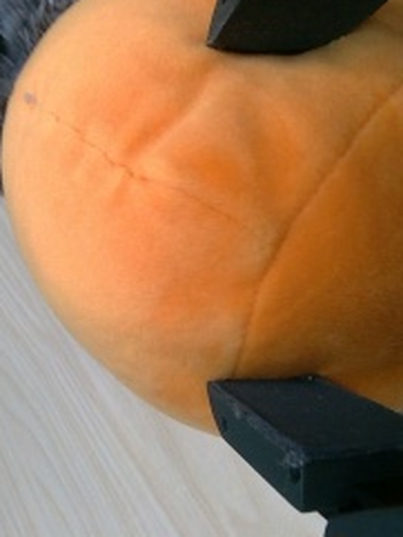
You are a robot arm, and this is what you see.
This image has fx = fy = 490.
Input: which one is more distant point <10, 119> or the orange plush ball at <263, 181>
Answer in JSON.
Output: {"result": "point <10, 119>"}
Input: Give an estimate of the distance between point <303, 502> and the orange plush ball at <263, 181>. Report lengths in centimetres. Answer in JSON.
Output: {"result_cm": 4.9}
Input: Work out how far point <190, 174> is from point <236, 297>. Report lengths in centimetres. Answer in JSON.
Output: {"result_cm": 2.3}
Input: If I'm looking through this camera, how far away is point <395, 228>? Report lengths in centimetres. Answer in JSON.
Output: {"result_cm": 8.4}
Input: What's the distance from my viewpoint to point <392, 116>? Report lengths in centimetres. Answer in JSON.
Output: {"result_cm": 8.3}
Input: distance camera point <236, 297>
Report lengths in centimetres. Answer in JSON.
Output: {"result_cm": 8.7}
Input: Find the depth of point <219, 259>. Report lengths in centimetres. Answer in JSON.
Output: {"result_cm": 8.5}
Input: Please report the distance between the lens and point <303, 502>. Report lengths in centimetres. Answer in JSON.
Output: {"result_cm": 6.2}
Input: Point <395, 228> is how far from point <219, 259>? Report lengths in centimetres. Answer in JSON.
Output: {"result_cm": 3.1}
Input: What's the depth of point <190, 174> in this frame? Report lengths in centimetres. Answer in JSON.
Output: {"result_cm": 8.4}
